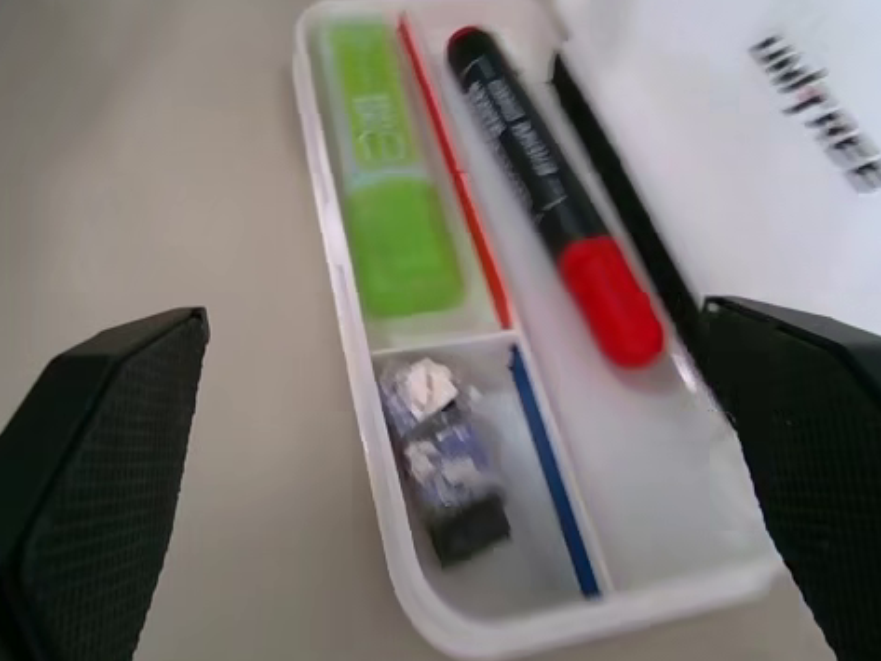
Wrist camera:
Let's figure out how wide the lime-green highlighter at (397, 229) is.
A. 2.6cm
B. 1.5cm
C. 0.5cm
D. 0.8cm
A. 2.6cm
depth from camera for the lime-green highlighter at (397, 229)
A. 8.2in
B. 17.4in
A. 8.2in
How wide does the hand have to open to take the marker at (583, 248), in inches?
0.7in.
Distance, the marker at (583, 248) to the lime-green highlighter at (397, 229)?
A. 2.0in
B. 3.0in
A. 2.0in
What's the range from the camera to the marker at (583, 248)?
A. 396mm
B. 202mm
B. 202mm
